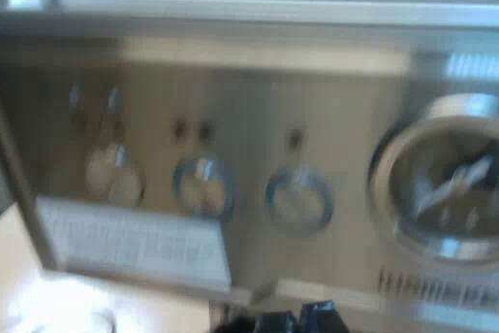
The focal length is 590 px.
Regardless of distance from the camera, which is larger, the pressure gauge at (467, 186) or the round button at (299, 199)? Answer: the pressure gauge
To bring the round button to the pressure gauge, should the robot move it toward the left or the right side of the image? Answer: right
